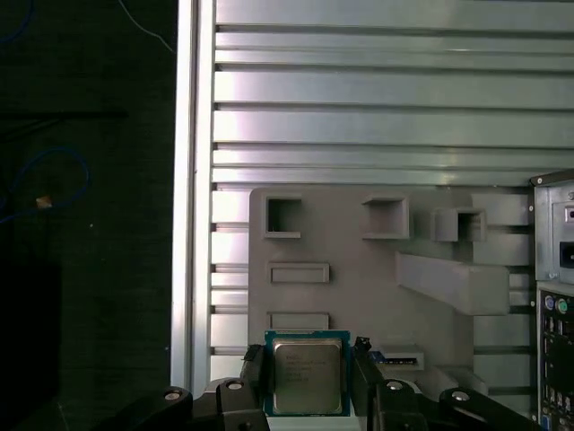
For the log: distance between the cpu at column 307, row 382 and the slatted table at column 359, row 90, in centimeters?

Looks like 29.4 cm.

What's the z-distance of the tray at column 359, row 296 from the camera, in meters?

Roughly 0.341 m from the viewpoint.

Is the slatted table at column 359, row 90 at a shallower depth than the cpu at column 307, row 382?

no

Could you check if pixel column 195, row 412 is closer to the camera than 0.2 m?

yes

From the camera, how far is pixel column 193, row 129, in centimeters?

Approximately 35.5 cm.

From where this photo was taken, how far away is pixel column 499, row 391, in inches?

I'd say 13.8 in.

